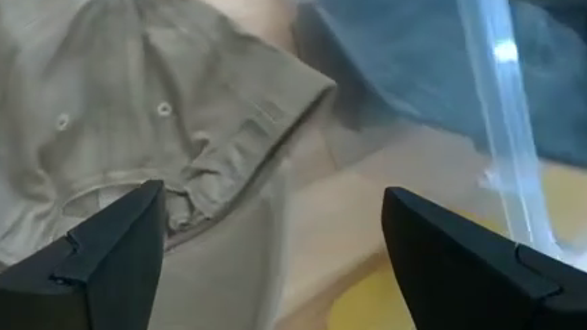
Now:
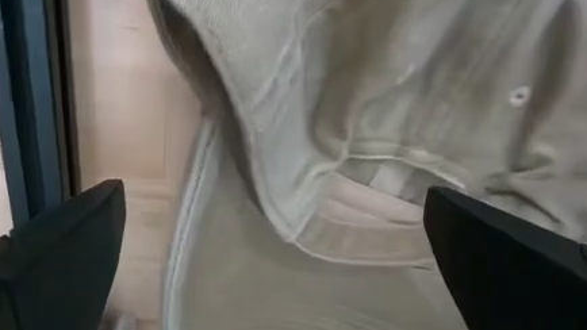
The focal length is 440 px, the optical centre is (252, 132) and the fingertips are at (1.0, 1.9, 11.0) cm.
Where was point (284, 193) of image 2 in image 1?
[5, 236]
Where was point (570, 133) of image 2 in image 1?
[208, 119]
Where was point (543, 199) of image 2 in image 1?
[210, 165]
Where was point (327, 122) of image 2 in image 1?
[28, 177]
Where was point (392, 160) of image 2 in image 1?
[104, 187]
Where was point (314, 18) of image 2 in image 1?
out of view
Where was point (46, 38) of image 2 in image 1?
out of view
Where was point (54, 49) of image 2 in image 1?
out of view
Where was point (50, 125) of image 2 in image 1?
out of view
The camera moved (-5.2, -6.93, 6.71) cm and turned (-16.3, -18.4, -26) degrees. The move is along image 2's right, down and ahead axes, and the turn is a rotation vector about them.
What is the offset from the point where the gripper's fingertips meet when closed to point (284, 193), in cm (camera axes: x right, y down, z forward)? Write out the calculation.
In image 1: (5, 236)
Lens distortion: small
With the camera's turn undone = (5, 236) rotated by (16.3, 18.4, 26) degrees = (172, 32)
Parallax in y = 32 - 193 = -161 px
Pixels from centre = 32 - 132 = -100 px
Depth = (focal length · move down - pixels from centre · move ahead) / parallax = (440 · (-6.93) - (-100) · 6.71) / (-161) = (-3049.2 - (-671)) / (-161) = -2378.2 / (-161) = 14.8 cm
Right of the camera = (x - centre x) · depth / focal length = (284 - 252) · 14.8 / 440 = 1.1 cm
Down from the camera = (y - centre y) · depth / focal length = (193 - 132) · 14.8 / 440 = 2.1 cm
From the fingertips = (right, down, depth) - fingertips = (1.1, 2.1, 14.8) - (1.0, 1.9, 11.0) = (0.1, 0.2, 3.8) cm
Would the fingertips close on that exact spot? no
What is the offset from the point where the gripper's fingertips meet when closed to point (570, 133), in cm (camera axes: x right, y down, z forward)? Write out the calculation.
In image 1: (208, 119)
Lens distortion: small
With the camera's turn undone = (208, 119) rotated by (16.3, 18.4, 26) degrees = (390, 4)
Parallax in x = 390 - 570 = -180 px
Pixels from centre = 390 - 252 = 138 px
Depth = (focal length · move right - pixels from centre · move ahead) / parallax = (440 · (-5.2) - 138 · 6.71) / (-180) = (-2288 - 925.98) / (-180) = -3213.98 / (-180) = 17.9 cm
Right of the camera ≈ 13.1 cm
Down from the camera ≈ 0.0 cm
From the fingertips = (right, down, depth) - fingertips = (13.1, 0.0, 17.9) - (1.0, 1.9, 11.0) = (12.1, -1.9, 6.9) cm
Would the fingertips close on that exact spot? no
